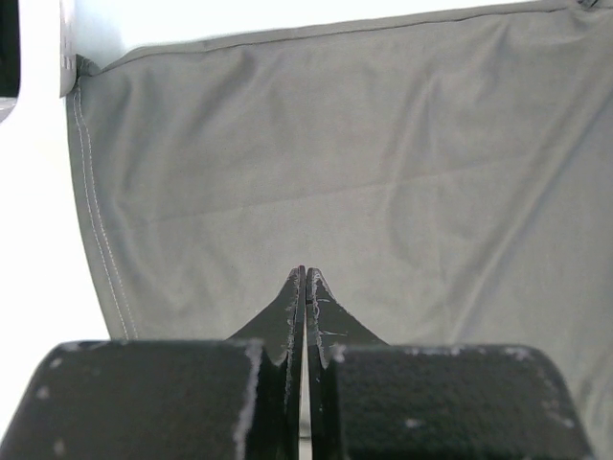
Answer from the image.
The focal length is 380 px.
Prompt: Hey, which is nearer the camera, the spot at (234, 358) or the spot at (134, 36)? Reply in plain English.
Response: The spot at (234, 358), by the look of it.

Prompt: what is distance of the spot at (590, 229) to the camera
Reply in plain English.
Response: That's 297 mm.

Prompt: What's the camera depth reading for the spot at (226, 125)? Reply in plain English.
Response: 256 mm or so.

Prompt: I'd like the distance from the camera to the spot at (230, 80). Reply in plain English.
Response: The spot at (230, 80) sits about 250 mm away.

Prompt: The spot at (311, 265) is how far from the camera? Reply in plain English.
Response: Estimated at 282 mm.

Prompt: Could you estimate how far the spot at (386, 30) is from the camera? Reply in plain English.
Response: About 252 mm from the camera.

